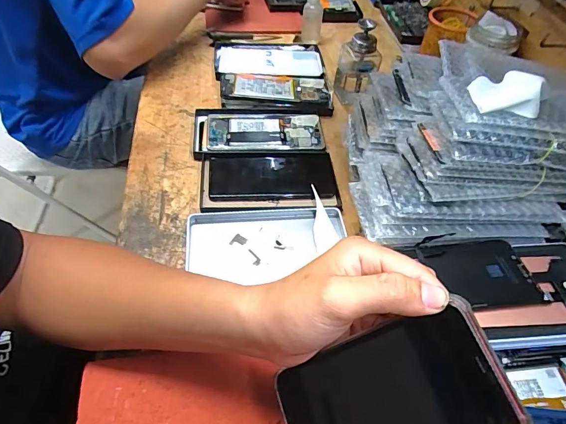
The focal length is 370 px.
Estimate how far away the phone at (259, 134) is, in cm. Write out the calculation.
Edge pixels: (193, 135), (322, 130)
Real size across the view ≈ 18.6 cm
Size in pixels = √((322 - 193)² + (135 - 130)²) = 129 px
Distance from the camera = focal length · real size / size in pixels = 370 · 18.6 / 129 = 53.3 cm
